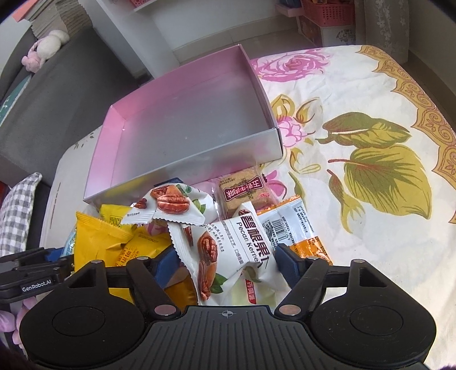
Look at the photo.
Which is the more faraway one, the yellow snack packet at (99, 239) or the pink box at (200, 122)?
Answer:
pink box
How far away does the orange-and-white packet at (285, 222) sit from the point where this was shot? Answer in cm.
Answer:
17.5
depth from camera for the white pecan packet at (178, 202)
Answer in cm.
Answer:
16.3
